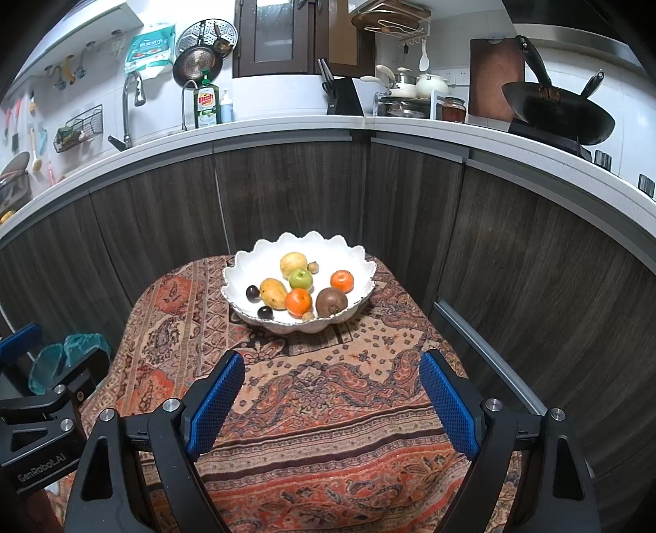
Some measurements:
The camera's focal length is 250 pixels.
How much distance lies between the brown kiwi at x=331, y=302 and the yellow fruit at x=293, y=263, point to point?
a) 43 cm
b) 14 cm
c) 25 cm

b

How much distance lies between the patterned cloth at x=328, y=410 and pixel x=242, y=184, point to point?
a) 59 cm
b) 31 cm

a

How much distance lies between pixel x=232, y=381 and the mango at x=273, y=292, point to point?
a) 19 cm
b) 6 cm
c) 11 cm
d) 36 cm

d

